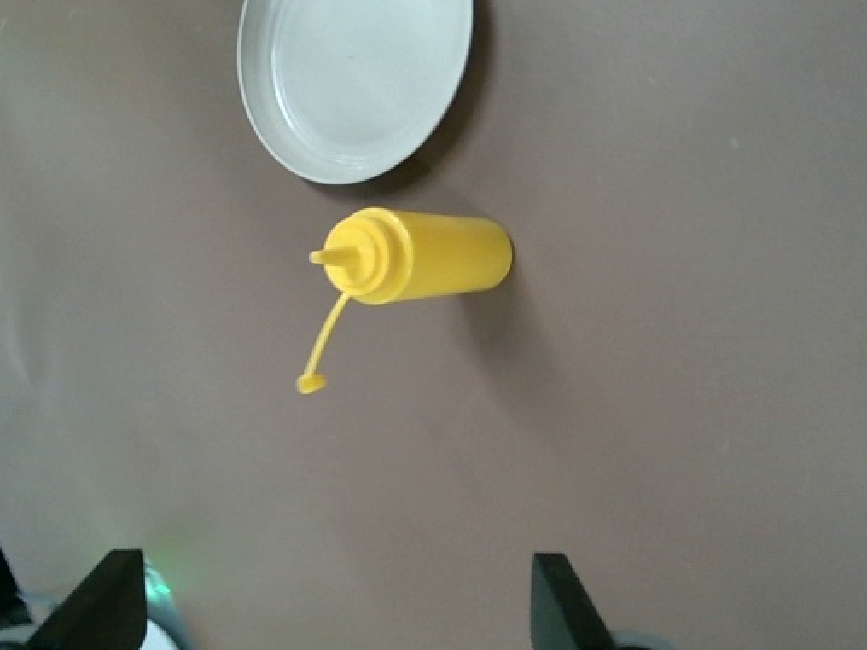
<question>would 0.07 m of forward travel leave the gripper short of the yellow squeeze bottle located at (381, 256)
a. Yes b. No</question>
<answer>a</answer>
